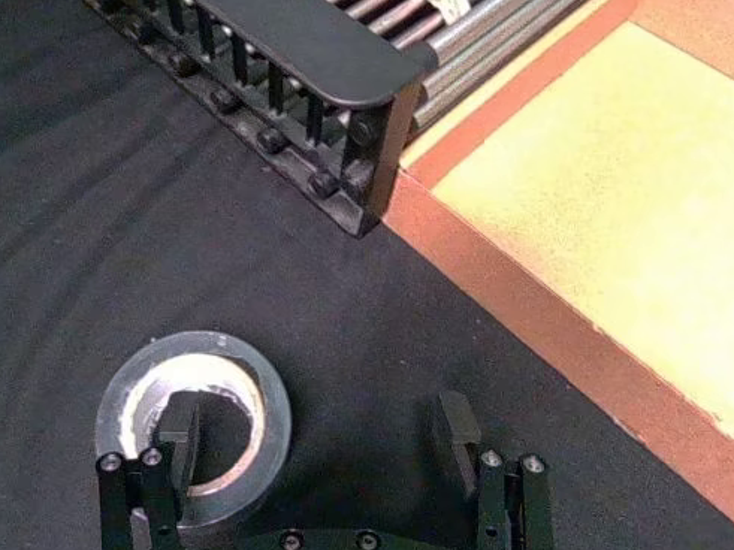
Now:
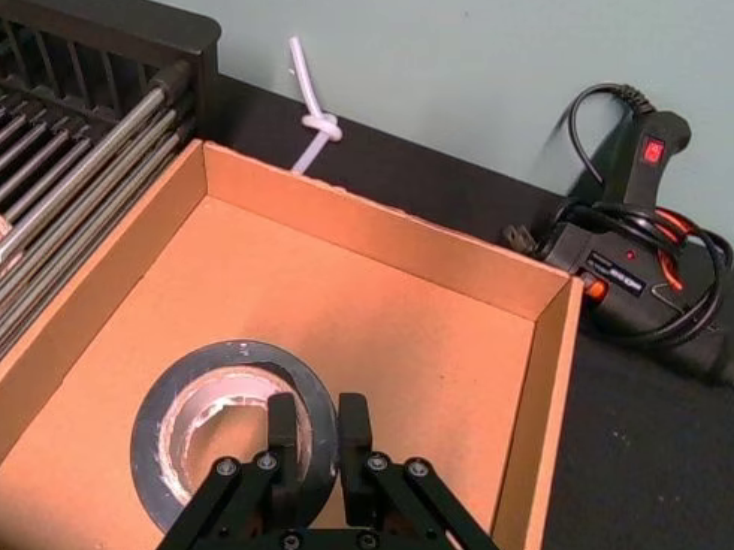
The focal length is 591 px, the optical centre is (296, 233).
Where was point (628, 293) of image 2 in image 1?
out of view
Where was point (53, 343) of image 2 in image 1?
[508, 93]
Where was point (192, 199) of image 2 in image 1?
[620, 15]
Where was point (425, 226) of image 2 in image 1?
out of view
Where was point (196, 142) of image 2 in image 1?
out of view
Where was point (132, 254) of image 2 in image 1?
[575, 43]
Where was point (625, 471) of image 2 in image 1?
out of view
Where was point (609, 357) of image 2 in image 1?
out of view
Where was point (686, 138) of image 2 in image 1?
out of view
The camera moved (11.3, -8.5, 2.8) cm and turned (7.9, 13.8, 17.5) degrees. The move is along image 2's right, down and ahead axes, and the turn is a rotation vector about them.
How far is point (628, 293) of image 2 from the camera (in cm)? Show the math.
In image 1: out of view, so can't triangulate
Depth ≈ 26.4 cm
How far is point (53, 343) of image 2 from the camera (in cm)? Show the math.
In image 1: (508, 93)
Lens distortion: small
With the camera's turn undone = (508, 93) rotated by (-7.9, -13.8, -17.5) degrees = (320, 148)
Shift in x = 320 - 53 = 267 px
Pixels from centre = 320 - 296 = 24 px
Depth = (focal length * move right - pixels from centre * move ahead) / shift = (591 * 11.3 - 24 * 2.8) / 267 = (6678.3 - 67.2) / 267 = 6611.1 / 267 = 24.8 cm
